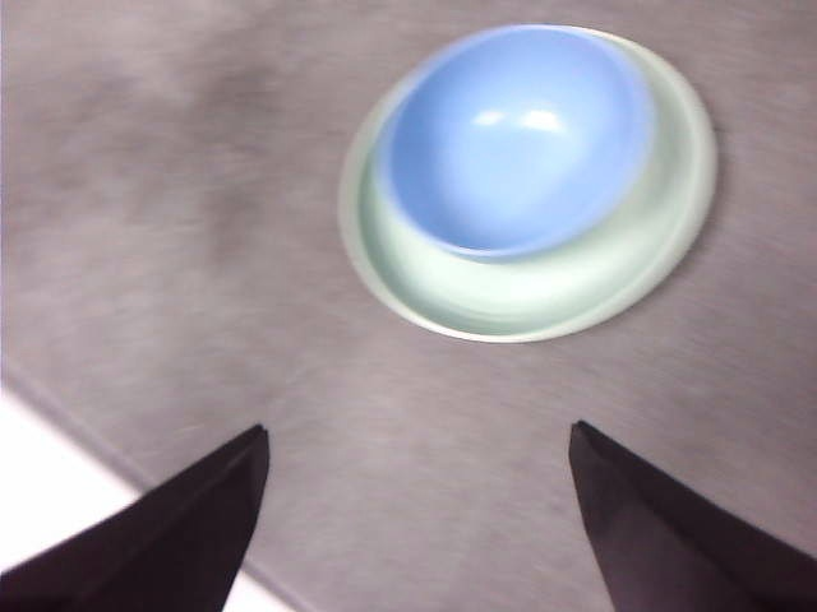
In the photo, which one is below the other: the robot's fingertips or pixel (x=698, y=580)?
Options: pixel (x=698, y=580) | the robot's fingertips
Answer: pixel (x=698, y=580)
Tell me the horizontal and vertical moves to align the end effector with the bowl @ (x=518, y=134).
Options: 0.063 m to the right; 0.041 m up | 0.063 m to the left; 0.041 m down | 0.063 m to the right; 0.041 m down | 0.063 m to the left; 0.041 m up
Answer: 0.063 m to the right; 0.041 m up
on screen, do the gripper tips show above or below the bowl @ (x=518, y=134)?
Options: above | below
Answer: below
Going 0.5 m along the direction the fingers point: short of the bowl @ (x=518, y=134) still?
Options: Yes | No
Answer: No
